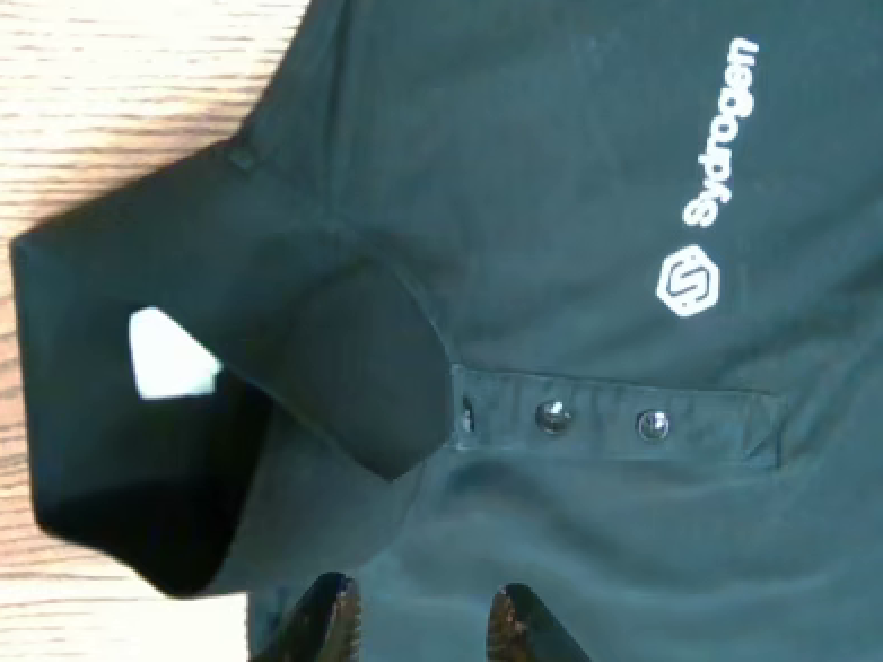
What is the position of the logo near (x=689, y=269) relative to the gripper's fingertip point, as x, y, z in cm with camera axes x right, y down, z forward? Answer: (9.6, -6.4, 17.1)
